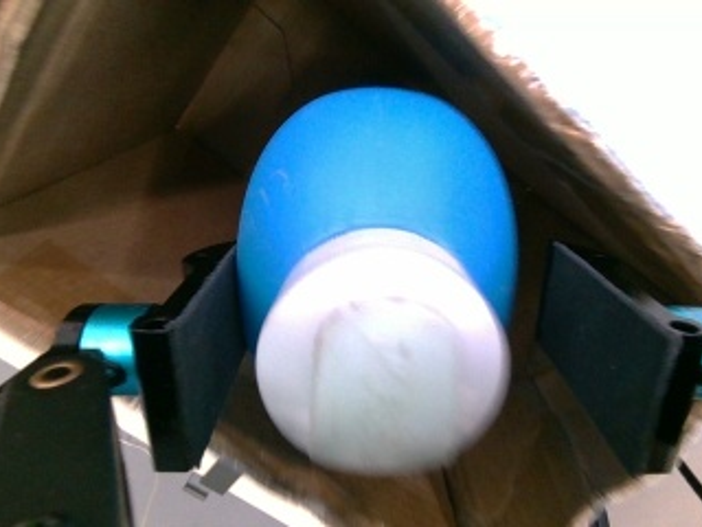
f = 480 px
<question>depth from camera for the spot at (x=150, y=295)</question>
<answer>122 millimeters from the camera.</answer>
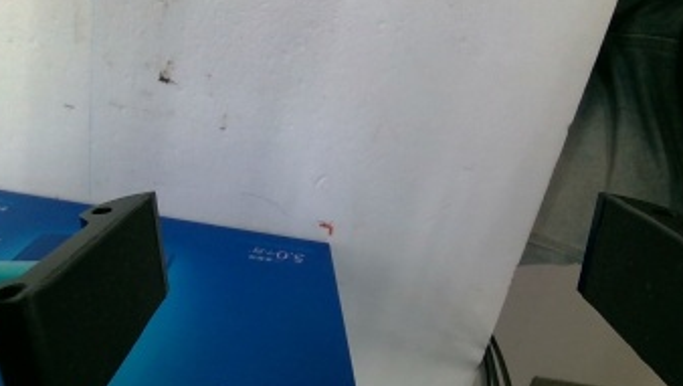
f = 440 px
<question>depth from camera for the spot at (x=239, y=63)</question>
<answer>255 millimeters from the camera.</answer>
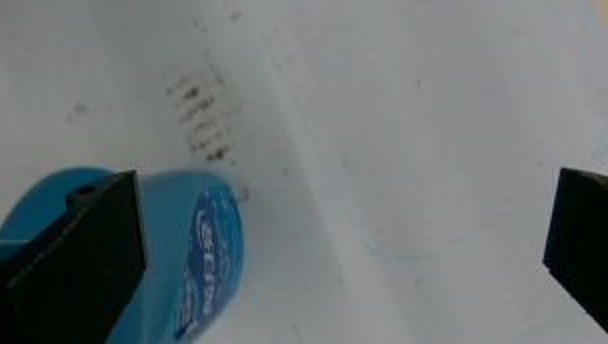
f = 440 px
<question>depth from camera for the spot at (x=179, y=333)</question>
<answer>178 millimeters from the camera.</answer>
